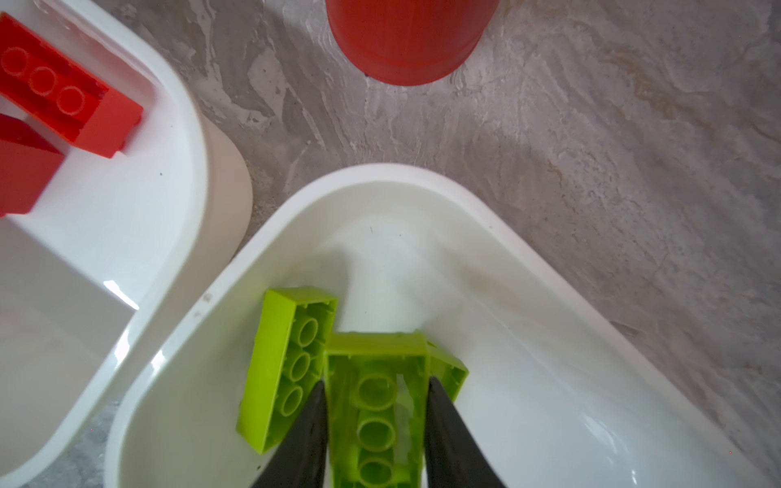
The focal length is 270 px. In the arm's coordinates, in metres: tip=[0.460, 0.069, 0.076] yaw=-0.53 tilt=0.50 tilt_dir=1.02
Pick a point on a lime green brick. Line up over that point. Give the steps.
Lime green brick: pixel (375, 434)
Going straight down, the gripper lands at: (377, 396)
Offset right in the picture ≈ -0.001 m
Offset up in the picture ≈ -0.003 m
Picture right, in the arm's axes = (cos(yaw), sin(yaw)) = (cos(-0.53), sin(-0.53)) = (0.863, -0.506)
Picture up, in the arm's axes = (-sin(yaw), cos(yaw)) = (0.506, 0.863)
Move = offset right × picture right + offset up × picture up = -0.001 × (0.863, -0.506) + (-0.003) × (0.506, 0.863) = (-0.002, -0.002) m
Target = tip + move = (0.460, 0.069) + (-0.002, -0.002) = (0.458, 0.067) m
Distance to move = √((-0.002)² + (-0.002)²) = 0.003 m
Already lined up (within 0.02 m)? 0.003 < 0.02, so yes
